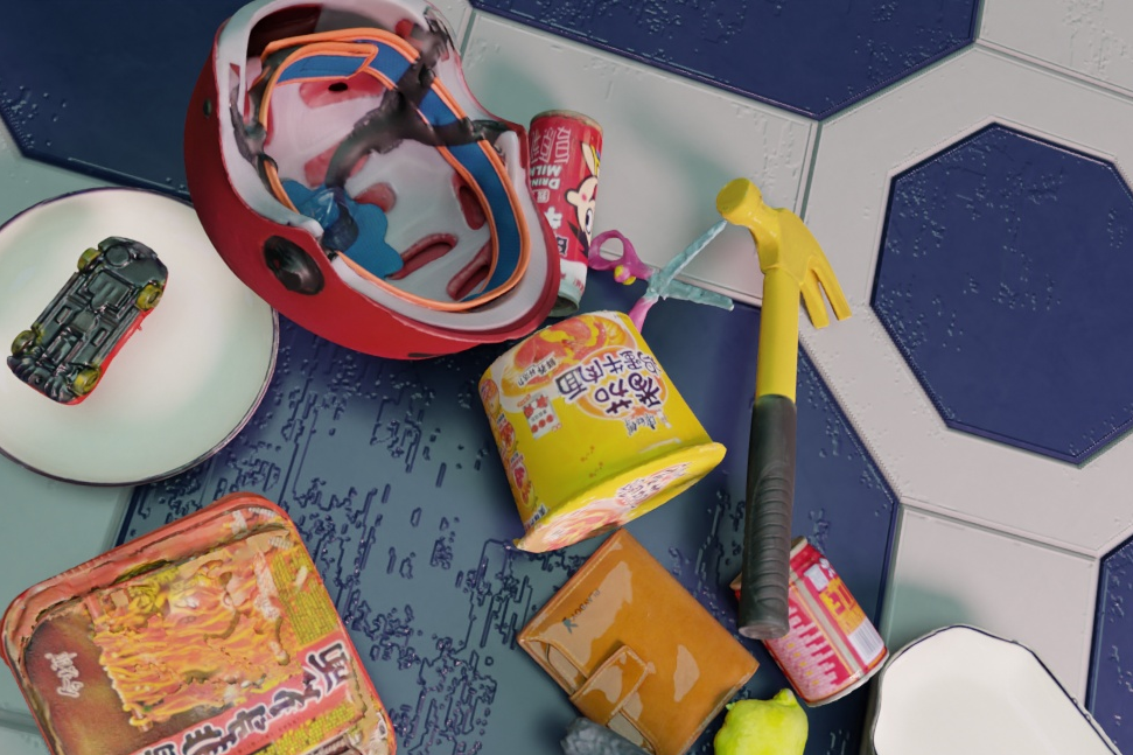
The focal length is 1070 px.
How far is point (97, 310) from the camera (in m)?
0.619
